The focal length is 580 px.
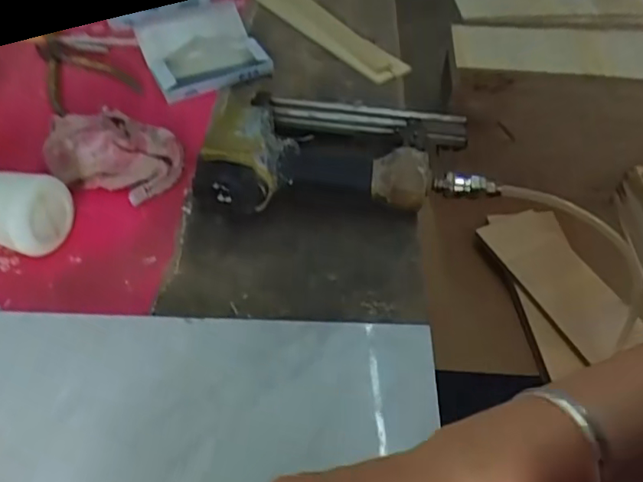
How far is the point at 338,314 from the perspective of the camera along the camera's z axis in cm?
44.5

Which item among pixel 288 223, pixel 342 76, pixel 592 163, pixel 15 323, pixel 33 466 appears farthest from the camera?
pixel 592 163

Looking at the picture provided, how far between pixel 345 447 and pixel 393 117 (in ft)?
1.043

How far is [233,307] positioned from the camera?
0.456 m

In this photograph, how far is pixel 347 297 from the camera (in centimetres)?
45.5

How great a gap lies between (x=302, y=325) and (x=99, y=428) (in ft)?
0.498

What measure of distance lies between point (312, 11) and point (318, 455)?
1.749ft

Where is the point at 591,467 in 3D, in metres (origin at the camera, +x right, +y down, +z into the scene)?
(0.125, 0.106, 0.269)

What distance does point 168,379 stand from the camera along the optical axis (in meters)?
0.393

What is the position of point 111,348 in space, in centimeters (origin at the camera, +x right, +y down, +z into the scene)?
(-14.9, 7.6, 40.9)

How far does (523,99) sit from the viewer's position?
761 millimetres

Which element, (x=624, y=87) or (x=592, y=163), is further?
(x=592, y=163)

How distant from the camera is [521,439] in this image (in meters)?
0.271

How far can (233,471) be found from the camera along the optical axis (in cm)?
35.7

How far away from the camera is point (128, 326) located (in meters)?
0.423

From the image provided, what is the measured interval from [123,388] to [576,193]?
0.718m

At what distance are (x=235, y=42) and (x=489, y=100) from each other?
0.343m

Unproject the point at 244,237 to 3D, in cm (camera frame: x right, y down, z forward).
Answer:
(-6.5, -0.3, 48.8)

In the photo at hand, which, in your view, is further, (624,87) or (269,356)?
(624,87)

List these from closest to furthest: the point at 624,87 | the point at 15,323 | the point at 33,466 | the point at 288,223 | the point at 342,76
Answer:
the point at 33,466 → the point at 15,323 → the point at 288,223 → the point at 342,76 → the point at 624,87

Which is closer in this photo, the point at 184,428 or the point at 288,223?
the point at 184,428

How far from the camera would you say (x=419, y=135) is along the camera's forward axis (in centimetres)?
55.5

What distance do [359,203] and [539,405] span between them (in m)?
0.251
